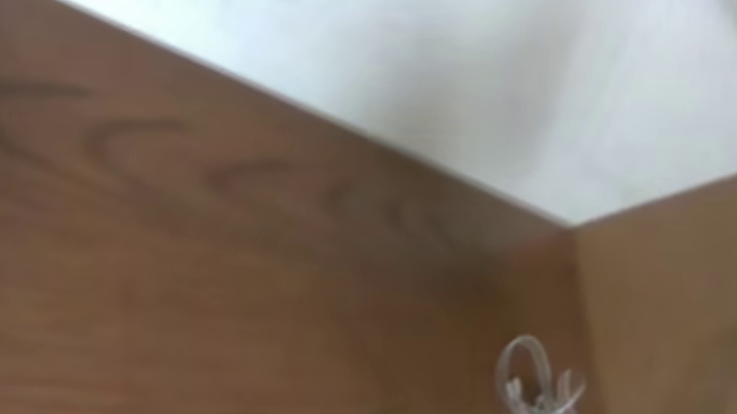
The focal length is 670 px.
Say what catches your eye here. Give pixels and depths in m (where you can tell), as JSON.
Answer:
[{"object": "white wall strip", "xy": [388, 23], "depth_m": 0.558}, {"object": "white cable", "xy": [535, 408]}]

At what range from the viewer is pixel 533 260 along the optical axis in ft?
3.107

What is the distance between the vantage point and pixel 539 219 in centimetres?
100.6

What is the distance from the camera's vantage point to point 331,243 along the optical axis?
63.5cm

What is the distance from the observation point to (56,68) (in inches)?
18.67

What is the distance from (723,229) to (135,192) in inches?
31.77

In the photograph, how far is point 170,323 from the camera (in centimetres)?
47.7

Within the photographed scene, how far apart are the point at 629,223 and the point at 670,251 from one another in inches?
3.07

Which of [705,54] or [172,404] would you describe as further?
[705,54]

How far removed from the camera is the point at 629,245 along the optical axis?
101.5 cm

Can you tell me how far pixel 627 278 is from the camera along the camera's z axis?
1006 millimetres

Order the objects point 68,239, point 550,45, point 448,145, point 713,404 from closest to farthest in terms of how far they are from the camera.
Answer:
point 68,239
point 550,45
point 448,145
point 713,404

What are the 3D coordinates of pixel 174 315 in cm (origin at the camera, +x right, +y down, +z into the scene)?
(-14.2, 8.0, 48.3)

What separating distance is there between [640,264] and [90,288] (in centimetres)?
81.6

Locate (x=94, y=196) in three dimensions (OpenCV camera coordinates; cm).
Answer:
(-19.1, -0.7, 46.5)

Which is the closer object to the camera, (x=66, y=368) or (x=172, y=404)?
(x=66, y=368)

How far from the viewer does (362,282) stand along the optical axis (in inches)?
25.66

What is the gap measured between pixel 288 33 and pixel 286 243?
179 millimetres
